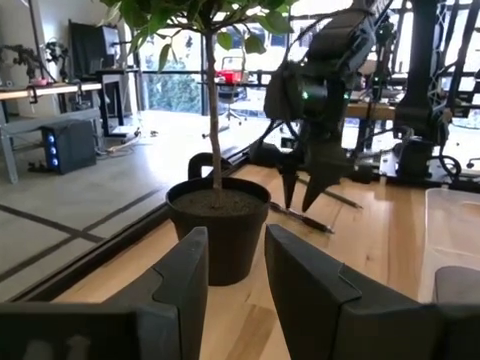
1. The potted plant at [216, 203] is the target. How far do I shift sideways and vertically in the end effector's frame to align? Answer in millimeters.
It's 2 millimetres right and 99 millimetres down.
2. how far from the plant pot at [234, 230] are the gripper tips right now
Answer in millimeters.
Approximately 229 millimetres.
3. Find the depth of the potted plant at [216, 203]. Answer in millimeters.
Close to 388 millimetres.
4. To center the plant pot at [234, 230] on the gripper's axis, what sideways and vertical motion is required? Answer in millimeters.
Go 19 millimetres right and 105 millimetres down.
